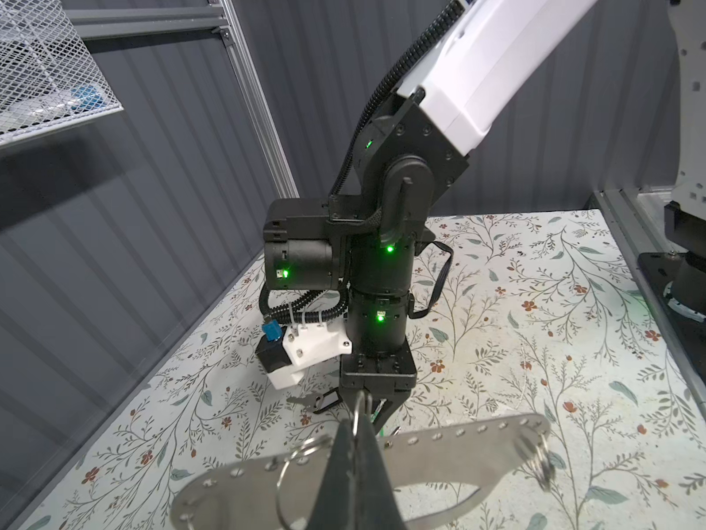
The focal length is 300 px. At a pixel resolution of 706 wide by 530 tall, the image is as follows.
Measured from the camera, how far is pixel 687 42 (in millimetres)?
226

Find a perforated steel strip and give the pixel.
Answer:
(457, 436)

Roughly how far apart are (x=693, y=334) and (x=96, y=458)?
757mm

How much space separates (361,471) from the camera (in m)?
0.071

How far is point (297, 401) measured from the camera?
1.314 feet

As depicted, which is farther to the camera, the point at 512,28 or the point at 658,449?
the point at 658,449

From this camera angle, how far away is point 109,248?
47.8cm

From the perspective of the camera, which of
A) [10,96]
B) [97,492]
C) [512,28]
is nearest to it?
[512,28]

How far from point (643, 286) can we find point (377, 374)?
41.8cm

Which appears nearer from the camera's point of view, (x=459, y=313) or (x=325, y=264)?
(x=325, y=264)

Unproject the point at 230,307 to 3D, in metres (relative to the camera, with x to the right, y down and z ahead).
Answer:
(-0.244, 0.080, 0.599)

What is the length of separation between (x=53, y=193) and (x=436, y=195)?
519mm

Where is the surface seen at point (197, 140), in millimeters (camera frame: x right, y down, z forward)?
(-319, -238, 613)

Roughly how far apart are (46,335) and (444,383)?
54.2 cm

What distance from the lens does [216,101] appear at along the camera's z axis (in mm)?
651

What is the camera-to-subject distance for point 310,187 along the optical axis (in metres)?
0.845

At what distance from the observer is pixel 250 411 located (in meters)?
0.407

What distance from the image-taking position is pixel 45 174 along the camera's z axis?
0.406 m
